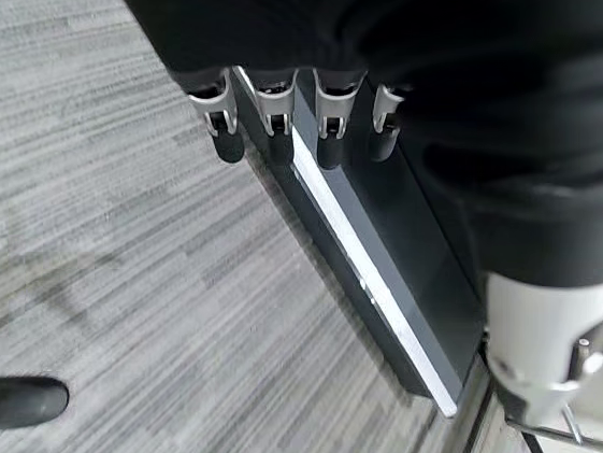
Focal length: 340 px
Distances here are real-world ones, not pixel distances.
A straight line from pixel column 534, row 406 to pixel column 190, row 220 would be 26.6 inches long.
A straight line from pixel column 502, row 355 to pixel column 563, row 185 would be 1.7 inches long.
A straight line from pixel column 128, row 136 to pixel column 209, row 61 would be 25.8 inches long.
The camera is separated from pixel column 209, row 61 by 3.2 inches.
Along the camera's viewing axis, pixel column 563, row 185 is 1.8 inches out.
